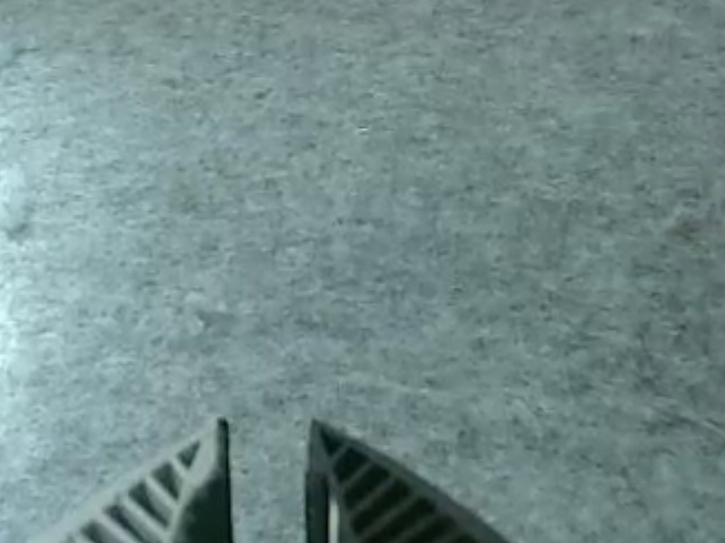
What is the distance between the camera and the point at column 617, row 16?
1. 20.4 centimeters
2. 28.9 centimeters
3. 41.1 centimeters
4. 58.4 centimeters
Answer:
3.
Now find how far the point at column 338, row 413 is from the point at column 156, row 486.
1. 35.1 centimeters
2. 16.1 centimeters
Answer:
2.
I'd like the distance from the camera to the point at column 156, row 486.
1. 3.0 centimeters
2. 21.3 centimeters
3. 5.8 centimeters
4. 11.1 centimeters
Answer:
4.
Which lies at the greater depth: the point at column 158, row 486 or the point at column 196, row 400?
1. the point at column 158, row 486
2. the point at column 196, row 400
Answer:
2.
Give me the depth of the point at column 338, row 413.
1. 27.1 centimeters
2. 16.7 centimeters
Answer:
1.
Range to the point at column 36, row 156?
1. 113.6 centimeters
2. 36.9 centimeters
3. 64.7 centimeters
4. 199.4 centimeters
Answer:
2.
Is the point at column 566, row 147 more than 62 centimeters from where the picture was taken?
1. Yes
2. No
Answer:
2.
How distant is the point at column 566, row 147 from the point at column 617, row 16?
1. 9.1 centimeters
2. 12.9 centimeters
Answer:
1.
